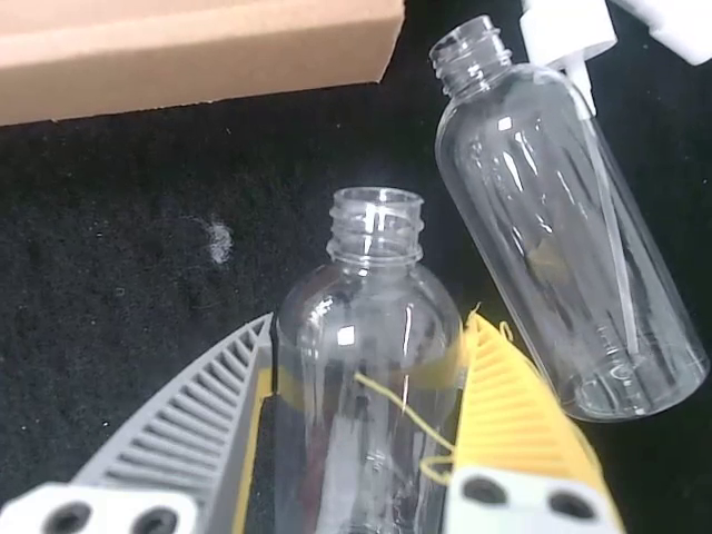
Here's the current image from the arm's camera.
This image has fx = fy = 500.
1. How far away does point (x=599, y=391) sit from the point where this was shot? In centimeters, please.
Approximately 14.1cm
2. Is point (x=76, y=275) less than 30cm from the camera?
Yes
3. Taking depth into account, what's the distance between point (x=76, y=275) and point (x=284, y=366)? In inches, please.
Approximately 3.6in
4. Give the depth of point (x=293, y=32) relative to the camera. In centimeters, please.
Approximately 10.9cm
